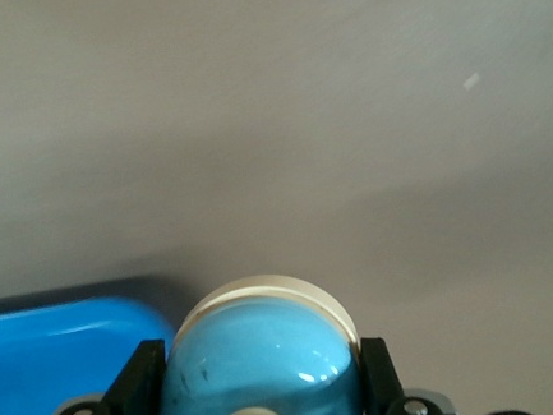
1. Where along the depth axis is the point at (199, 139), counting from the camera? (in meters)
About 0.268 m.
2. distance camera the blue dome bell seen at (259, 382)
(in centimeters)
About 13.1 cm.
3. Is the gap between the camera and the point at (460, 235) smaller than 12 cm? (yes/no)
No.
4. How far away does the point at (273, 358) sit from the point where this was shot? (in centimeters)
About 13.4 cm.
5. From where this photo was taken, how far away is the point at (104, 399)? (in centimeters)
About 12.4 cm.
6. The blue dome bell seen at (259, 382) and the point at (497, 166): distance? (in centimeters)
About 20.4 cm.
